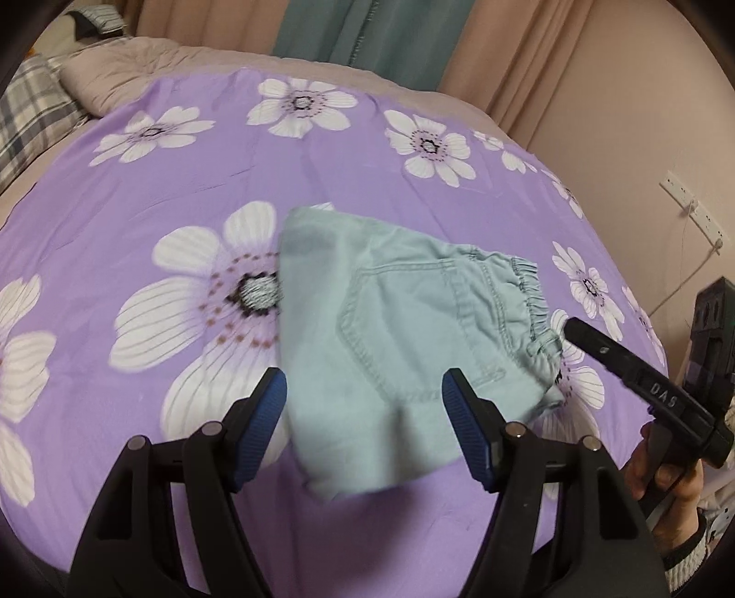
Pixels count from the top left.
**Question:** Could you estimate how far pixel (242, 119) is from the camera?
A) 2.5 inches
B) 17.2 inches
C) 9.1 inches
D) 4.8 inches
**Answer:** B

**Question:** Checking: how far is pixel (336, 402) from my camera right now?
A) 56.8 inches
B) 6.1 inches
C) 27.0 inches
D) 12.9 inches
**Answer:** B

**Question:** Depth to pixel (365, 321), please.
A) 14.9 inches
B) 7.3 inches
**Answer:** B

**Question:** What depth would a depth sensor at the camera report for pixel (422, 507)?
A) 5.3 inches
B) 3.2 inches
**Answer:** A

